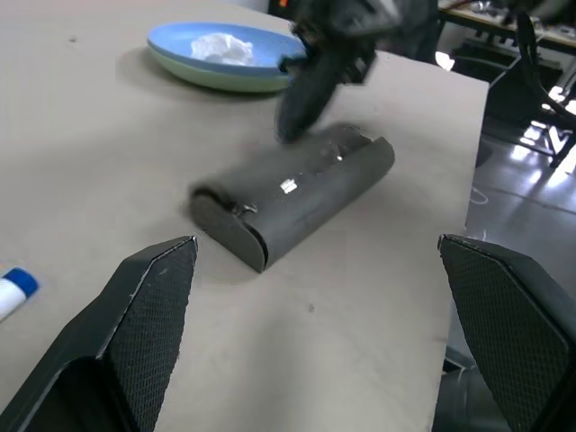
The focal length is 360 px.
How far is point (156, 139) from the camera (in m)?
0.267
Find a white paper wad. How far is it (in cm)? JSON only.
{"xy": [219, 48], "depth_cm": 34.7}
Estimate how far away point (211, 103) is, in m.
0.334
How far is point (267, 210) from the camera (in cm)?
19.2
